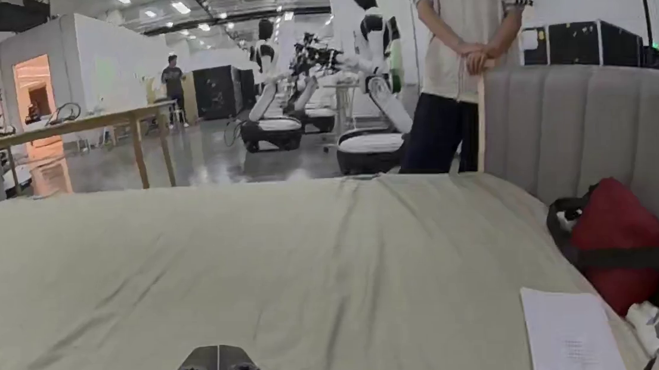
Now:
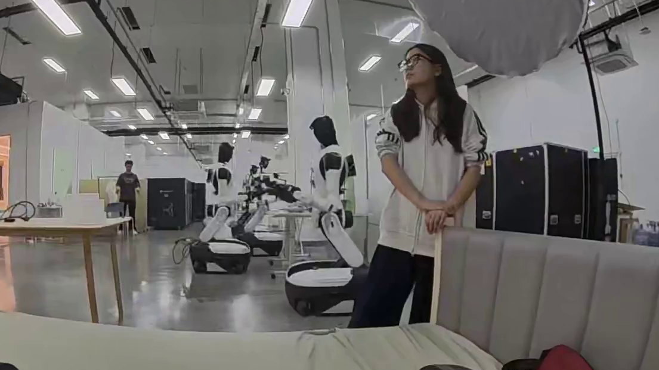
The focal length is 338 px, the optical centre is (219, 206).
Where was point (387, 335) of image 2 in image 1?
[432, 179]
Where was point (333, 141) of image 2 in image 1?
[372, 3]
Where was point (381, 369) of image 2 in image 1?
[423, 203]
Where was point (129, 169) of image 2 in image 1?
[173, 63]
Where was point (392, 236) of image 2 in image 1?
[434, 83]
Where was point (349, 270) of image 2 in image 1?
[400, 135]
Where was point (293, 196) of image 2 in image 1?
[336, 60]
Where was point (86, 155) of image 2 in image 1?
[128, 59]
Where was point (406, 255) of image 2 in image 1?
[450, 102]
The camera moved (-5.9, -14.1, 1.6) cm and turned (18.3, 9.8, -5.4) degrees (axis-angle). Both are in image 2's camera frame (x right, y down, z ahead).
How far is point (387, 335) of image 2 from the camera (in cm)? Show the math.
In image 1: (432, 179)
Lens distortion: too large to triangulate
Depth ≈ 96.3 cm
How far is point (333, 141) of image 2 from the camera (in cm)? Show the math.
In image 1: (372, 3)
Lens distortion: too large to triangulate
Depth ≈ 256.0 cm
